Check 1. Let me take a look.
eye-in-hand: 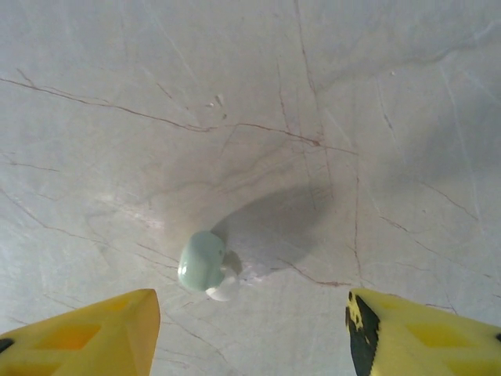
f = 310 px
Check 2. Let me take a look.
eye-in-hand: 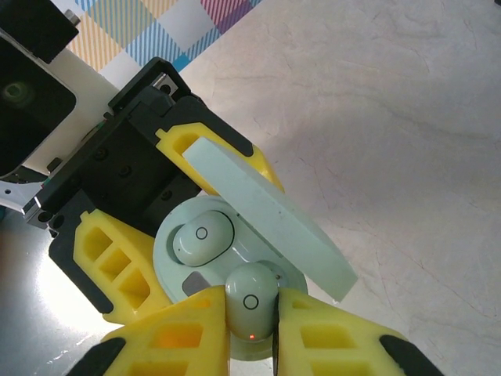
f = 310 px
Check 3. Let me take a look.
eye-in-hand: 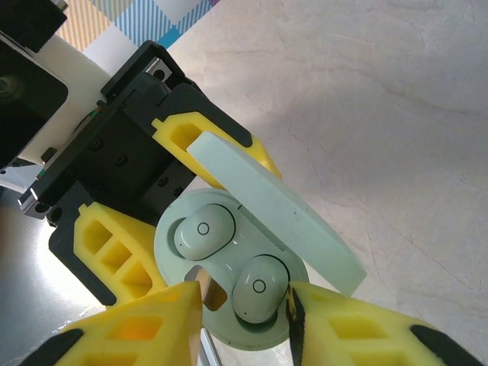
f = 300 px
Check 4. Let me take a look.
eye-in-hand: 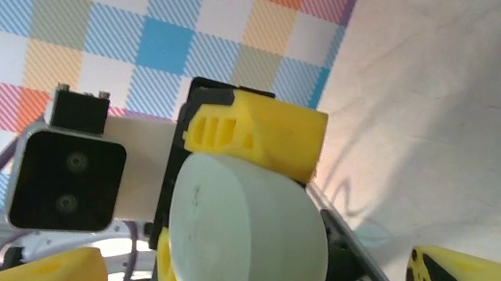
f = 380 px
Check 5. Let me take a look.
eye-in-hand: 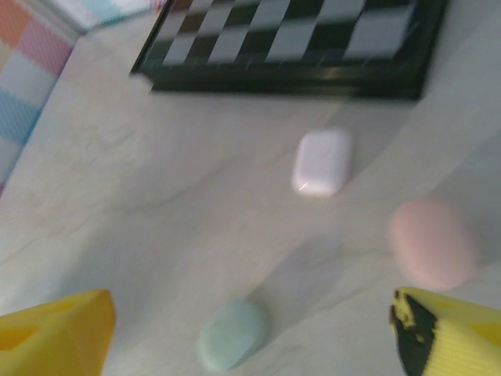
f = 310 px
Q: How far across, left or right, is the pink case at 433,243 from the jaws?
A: Right by 0.116 metres.
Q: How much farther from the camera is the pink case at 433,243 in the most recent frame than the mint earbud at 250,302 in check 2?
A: 0.114 metres.
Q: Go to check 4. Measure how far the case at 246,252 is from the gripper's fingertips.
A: ~0.016 metres.
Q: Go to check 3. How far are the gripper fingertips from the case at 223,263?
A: ~0.013 metres.
